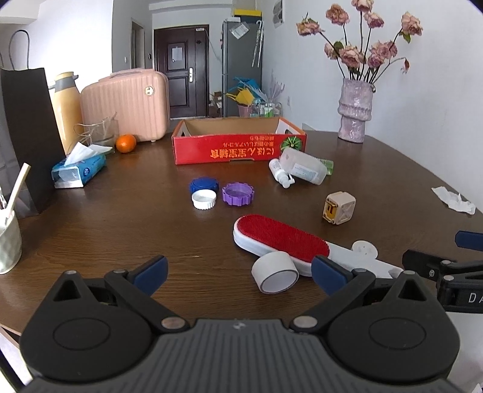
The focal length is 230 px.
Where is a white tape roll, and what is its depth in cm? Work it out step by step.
Position in the image: (274, 272)
Edges: (256, 282), (293, 263)
Apparent size = sqrt((293 - 256)**2 + (282 - 263)**2) = 42 px
Actual size ~ 4.2 cm
Depth = focal length * actual size / apparent size = 230 * 4.2 / 42 = 23.0 cm
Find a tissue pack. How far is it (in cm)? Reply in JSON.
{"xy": [74, 175], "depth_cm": 41.8}
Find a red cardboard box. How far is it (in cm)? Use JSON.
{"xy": [200, 141], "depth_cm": 50.5}
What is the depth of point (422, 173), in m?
0.558
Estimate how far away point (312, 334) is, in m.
0.056
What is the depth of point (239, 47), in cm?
263.5
